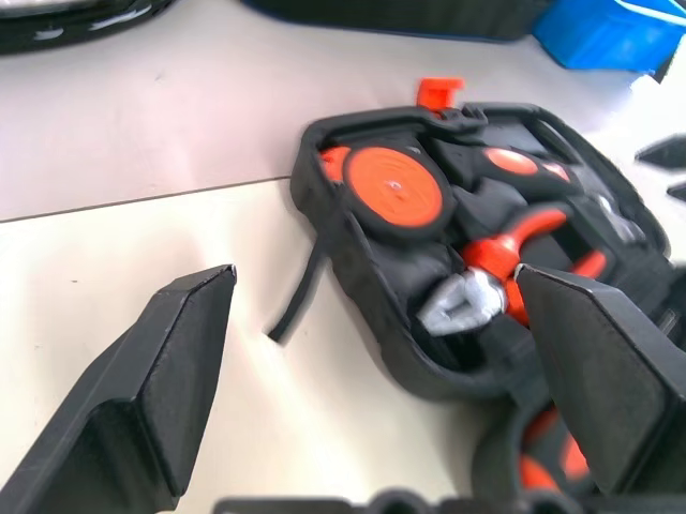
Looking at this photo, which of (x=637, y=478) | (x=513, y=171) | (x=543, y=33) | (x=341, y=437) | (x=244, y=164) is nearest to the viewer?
(x=637, y=478)

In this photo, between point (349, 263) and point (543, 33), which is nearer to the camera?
point (349, 263)

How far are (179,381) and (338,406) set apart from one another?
94mm

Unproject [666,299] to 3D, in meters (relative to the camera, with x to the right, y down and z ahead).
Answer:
(0.197, 0.025, 0.253)

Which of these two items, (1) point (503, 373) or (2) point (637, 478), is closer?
(2) point (637, 478)

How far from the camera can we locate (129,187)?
0.172m

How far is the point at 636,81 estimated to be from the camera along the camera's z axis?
0.613m

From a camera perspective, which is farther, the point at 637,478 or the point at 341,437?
the point at 341,437

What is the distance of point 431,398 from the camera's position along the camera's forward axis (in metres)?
0.159

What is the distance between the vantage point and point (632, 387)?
0.065 m

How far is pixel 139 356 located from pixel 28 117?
0.167 meters

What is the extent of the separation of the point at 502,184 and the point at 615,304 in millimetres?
175

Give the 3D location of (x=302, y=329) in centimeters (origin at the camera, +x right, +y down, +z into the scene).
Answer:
(-1.6, 2.8, 16.5)

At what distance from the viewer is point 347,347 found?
0.169 metres

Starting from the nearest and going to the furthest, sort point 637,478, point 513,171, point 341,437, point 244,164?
point 637,478
point 341,437
point 244,164
point 513,171

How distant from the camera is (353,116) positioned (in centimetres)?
20.9

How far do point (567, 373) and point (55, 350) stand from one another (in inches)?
5.63

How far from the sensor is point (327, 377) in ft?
0.519

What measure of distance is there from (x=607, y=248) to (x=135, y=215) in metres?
0.253

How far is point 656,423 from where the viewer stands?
61 mm

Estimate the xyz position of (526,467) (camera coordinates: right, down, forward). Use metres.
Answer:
(0.062, 0.070, 0.139)

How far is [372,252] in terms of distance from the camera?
16.5cm

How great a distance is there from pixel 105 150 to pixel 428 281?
0.148m
